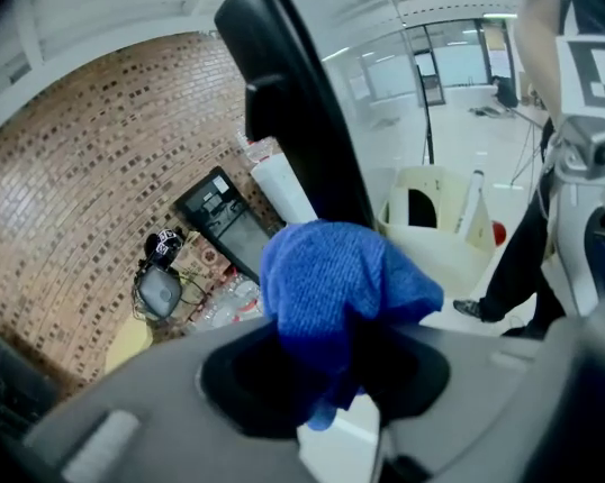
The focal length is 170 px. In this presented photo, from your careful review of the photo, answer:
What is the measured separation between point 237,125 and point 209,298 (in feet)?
4.116

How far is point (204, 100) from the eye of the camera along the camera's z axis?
1.069 m

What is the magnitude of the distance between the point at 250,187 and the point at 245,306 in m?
1.041

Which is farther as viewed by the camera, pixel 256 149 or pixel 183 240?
pixel 256 149

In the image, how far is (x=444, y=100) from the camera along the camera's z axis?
2.944 m

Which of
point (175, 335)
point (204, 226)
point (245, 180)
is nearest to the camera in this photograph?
point (204, 226)

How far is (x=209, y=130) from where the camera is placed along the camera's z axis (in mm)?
1172

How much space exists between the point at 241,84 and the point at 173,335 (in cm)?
230.5

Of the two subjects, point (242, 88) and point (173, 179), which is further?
point (242, 88)

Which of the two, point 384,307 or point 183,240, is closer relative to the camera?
point 384,307

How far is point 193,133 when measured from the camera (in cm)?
108.7

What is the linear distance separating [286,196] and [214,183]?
24.49 inches

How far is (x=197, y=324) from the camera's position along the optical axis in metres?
0.948

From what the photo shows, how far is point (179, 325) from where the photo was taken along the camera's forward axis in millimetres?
831

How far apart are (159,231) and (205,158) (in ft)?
2.156

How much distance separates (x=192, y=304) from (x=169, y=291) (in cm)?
19.6

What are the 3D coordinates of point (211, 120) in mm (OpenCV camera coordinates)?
(-785, -999, 1163)

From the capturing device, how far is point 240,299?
1.109 meters

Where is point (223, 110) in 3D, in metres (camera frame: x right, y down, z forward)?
(-0.730, -1.145, 1.213)

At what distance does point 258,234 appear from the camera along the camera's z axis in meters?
1.206

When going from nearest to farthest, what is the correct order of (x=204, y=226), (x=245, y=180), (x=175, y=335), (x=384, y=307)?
(x=384, y=307) < (x=204, y=226) < (x=175, y=335) < (x=245, y=180)

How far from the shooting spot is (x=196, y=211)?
2.900 ft

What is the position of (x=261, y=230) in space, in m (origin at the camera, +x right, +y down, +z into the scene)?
(-0.298, -0.076, 1.224)
